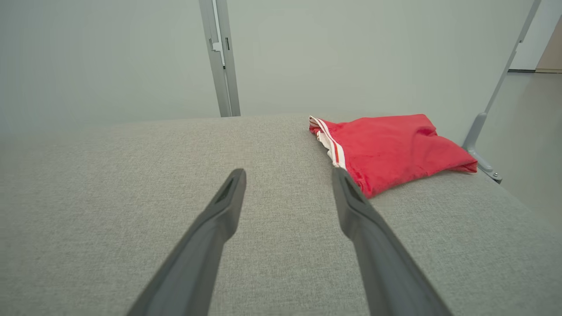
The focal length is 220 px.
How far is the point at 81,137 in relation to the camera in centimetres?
39.6

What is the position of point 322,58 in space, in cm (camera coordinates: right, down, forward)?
(12.7, -29.5, 63.1)

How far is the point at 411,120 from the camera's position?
1.152ft

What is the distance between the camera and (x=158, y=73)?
0.628 m

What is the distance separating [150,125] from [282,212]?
0.355 metres

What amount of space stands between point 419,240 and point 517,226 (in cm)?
12.9

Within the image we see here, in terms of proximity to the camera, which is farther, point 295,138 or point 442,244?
point 295,138

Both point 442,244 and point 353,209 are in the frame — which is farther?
point 442,244

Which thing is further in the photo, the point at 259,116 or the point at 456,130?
the point at 456,130

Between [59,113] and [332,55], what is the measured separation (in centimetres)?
87.9

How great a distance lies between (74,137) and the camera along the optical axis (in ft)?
1.300

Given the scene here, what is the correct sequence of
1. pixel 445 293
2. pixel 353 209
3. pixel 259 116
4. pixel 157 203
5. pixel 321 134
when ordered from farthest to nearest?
pixel 259 116 > pixel 321 134 > pixel 157 203 > pixel 445 293 > pixel 353 209

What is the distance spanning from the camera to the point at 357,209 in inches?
3.28

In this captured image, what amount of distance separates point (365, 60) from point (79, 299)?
0.759 metres

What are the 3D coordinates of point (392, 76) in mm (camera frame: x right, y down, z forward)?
(356, -258, 673)

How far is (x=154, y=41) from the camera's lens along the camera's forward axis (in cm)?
58.2

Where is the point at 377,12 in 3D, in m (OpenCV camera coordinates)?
(0.269, -0.401, 0.577)

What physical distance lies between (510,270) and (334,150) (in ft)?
0.692

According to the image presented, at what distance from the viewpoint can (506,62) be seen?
678 millimetres

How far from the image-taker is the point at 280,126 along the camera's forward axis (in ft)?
1.352

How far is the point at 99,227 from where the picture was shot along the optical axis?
227mm

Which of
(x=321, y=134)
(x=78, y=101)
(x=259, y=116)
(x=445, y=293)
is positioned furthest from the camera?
(x=78, y=101)

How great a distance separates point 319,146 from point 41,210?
1.229 feet
